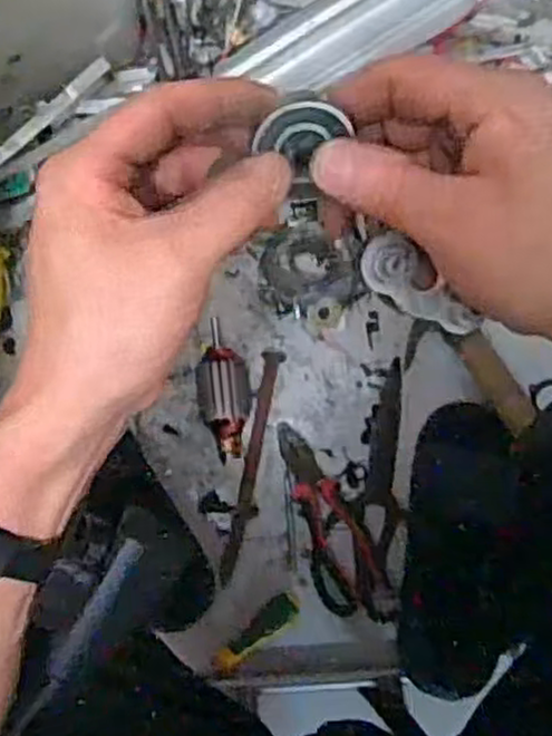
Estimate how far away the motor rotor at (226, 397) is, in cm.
84.5
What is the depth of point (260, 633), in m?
0.821
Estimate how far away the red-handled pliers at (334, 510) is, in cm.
84.3
